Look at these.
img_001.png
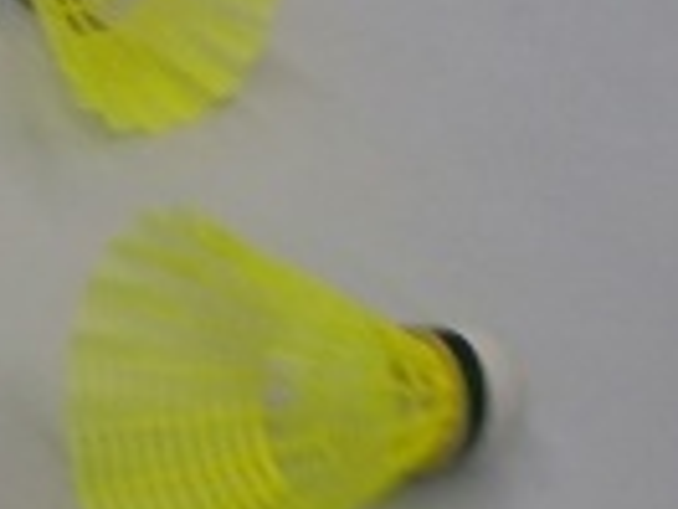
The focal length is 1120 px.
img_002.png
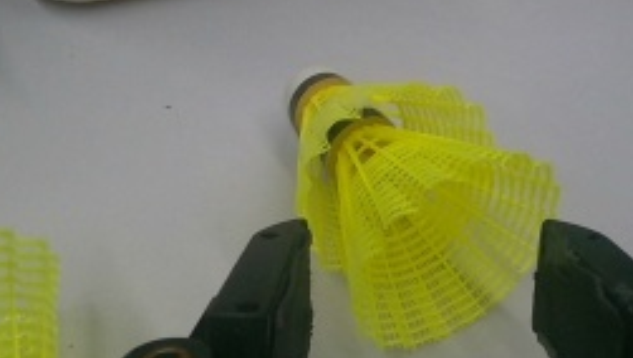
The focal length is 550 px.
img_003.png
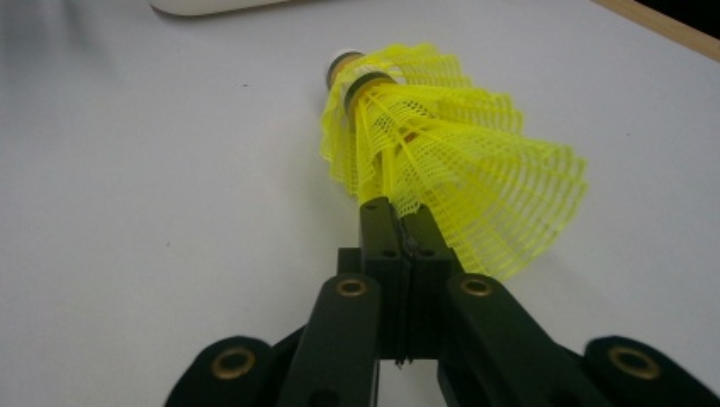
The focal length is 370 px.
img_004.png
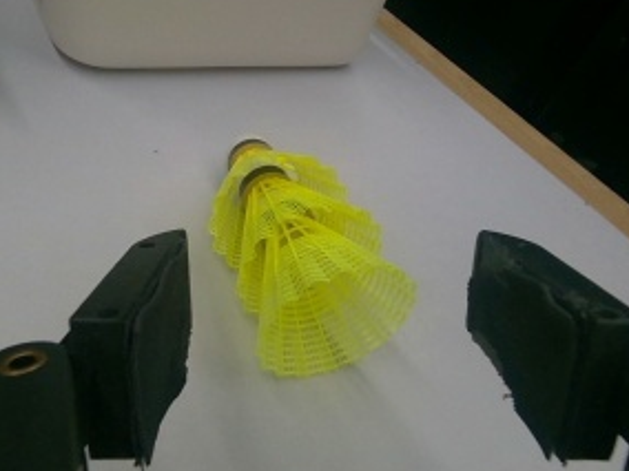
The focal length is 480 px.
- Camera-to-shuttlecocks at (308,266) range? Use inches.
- 7.0in.
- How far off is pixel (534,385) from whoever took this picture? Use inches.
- Looks like 3.2in.
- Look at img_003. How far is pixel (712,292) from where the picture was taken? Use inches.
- Approximately 5.7in.
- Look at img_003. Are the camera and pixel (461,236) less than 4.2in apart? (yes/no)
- No
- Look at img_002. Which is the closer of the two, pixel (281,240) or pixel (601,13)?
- Pixel (281,240) is in front.
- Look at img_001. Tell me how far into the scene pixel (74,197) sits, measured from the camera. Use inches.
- Somewhere near 9.8in.
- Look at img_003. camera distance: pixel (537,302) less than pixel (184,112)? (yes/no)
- Yes
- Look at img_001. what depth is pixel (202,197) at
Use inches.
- Pixel (202,197) sits about 10.2in away.
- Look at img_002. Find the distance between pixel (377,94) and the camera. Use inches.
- 6.6in.
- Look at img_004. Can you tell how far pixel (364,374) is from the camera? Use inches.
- I'd say 8.3in.
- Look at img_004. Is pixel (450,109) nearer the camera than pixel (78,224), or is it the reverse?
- Pixel (78,224) is nearer the lens.
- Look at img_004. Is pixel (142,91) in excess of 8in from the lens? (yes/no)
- Yes
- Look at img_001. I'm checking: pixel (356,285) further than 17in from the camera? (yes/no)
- No
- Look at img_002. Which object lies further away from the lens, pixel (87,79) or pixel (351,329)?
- Pixel (87,79) is the more distant one.
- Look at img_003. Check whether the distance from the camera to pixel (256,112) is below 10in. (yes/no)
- Yes
